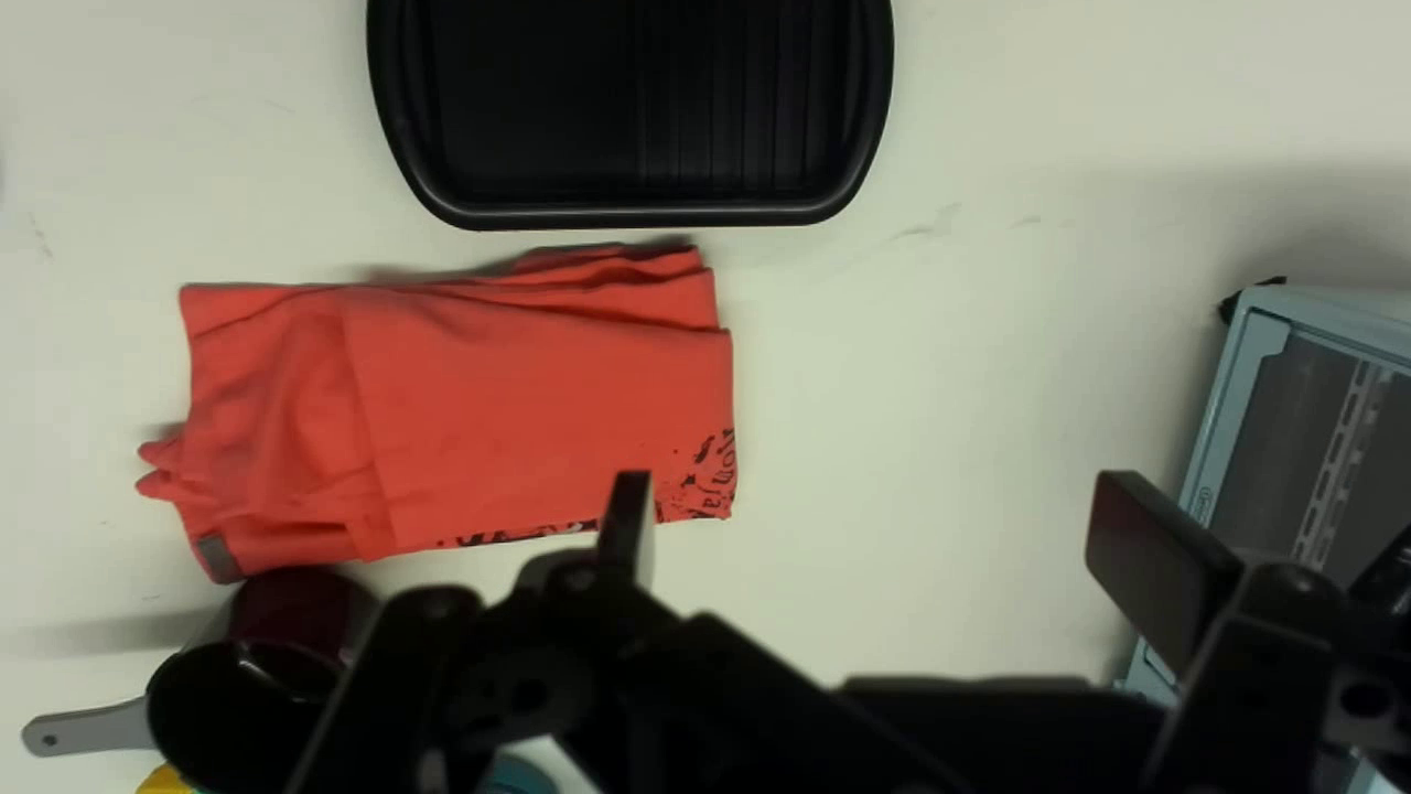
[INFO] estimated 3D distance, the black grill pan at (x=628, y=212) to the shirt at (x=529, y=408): 12.5 centimeters
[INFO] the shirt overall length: 33.1 centimeters
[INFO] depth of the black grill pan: 42.8 centimeters
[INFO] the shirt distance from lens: 46.1 centimeters
